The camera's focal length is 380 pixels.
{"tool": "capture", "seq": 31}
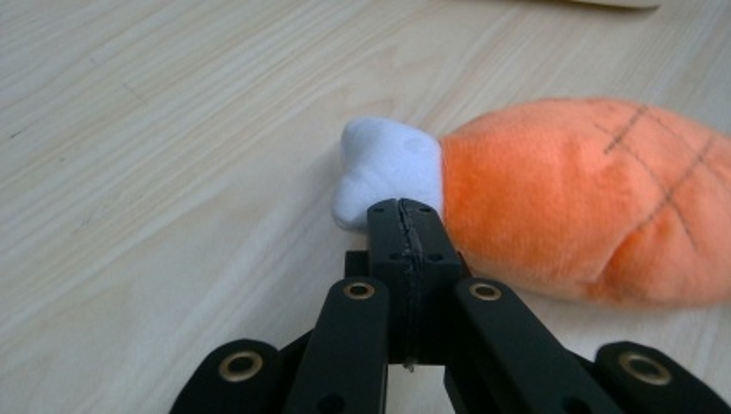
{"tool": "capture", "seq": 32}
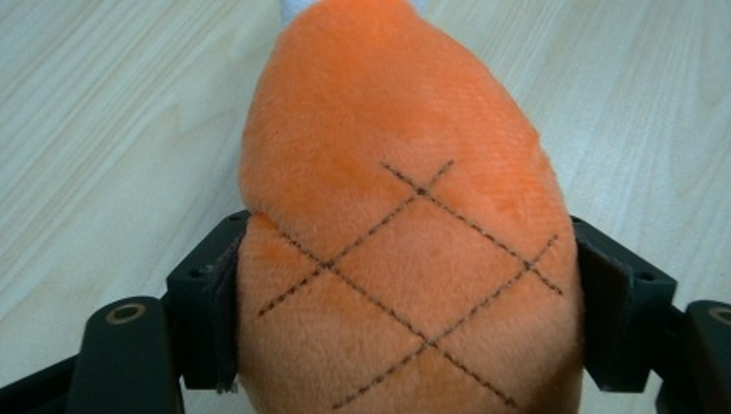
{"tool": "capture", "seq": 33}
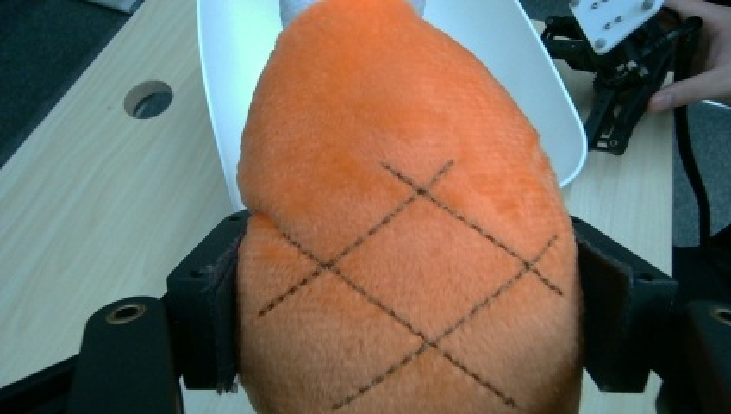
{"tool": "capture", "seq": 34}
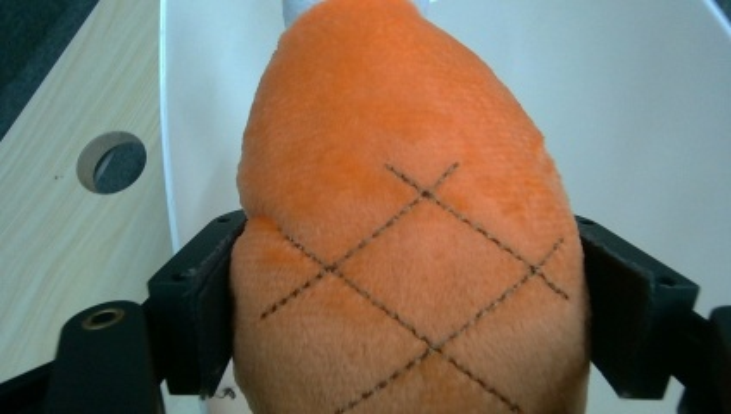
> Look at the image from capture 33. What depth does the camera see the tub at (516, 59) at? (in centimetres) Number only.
23.9
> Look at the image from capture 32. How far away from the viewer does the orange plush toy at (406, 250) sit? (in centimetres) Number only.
6.4
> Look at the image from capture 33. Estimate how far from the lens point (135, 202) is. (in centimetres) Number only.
33.3
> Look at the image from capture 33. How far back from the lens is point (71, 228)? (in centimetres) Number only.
32.3
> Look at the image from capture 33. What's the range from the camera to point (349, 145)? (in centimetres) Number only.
6.8
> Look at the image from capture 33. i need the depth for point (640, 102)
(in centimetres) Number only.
29.1
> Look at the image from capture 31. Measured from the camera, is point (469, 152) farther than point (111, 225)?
no
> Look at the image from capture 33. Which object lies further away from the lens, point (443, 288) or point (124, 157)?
point (124, 157)
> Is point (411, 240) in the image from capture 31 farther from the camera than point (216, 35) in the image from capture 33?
no
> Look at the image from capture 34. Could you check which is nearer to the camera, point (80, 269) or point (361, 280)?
point (361, 280)
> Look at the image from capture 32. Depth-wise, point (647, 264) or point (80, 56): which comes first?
point (647, 264)
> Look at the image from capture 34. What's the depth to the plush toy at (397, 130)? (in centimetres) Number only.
6.8
